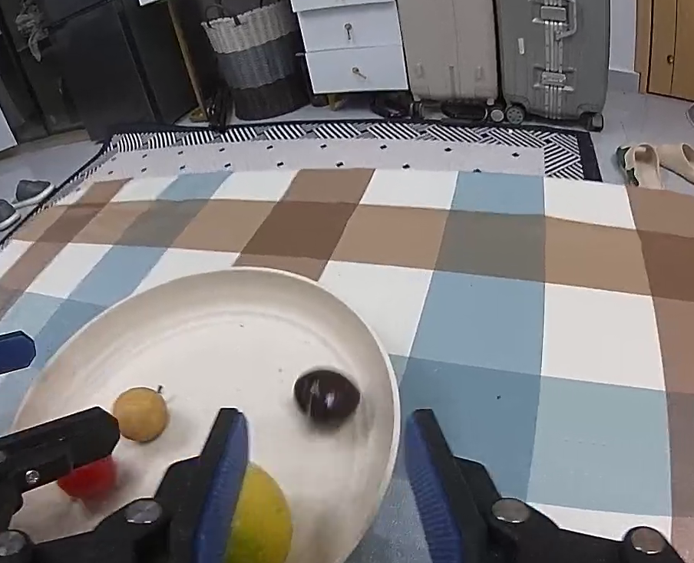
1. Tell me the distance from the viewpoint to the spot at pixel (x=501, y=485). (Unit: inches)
Estimated at 8 in.
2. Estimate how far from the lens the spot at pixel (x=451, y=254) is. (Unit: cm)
That's 31 cm.
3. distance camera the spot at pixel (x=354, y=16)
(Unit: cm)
About 150 cm.
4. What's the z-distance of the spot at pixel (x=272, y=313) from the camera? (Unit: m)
It's 0.29 m away.
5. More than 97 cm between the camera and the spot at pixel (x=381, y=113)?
Yep
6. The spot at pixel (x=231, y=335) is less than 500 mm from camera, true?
Yep
